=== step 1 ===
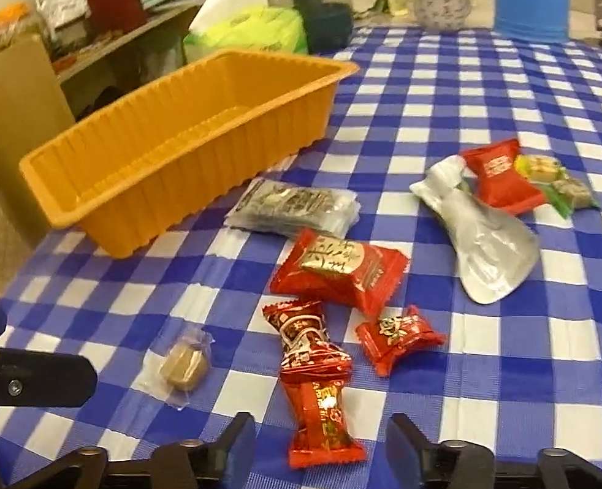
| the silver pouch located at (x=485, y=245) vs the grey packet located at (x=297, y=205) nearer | The silver pouch. |
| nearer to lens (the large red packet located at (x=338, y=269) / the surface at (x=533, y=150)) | The large red packet located at (x=338, y=269). |
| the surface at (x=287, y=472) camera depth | 18 centimetres. |
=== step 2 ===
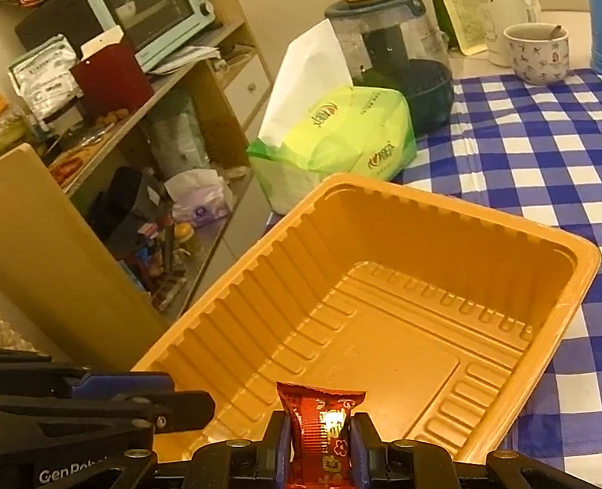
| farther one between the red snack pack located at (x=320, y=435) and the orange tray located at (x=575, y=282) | The orange tray. |
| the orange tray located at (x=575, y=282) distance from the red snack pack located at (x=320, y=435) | 17 centimetres. |
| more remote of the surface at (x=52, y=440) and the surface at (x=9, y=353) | The surface at (x=9, y=353). |
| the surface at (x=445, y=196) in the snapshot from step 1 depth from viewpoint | 29 centimetres. |
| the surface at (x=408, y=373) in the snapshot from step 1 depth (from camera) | 21 centimetres. |
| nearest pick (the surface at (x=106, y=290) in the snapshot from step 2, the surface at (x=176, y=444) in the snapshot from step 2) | The surface at (x=176, y=444) in the snapshot from step 2. |
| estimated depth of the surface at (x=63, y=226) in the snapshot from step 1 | 26 centimetres. |
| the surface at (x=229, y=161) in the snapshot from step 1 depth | 35 centimetres. |
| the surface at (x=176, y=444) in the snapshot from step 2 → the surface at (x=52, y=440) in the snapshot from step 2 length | 20 centimetres. |
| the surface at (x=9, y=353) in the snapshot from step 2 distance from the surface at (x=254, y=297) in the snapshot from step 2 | 18 centimetres. |
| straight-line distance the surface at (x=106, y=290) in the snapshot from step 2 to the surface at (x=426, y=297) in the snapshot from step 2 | 65 centimetres. |
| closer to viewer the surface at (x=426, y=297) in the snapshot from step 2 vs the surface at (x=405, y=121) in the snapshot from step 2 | The surface at (x=426, y=297) in the snapshot from step 2. |
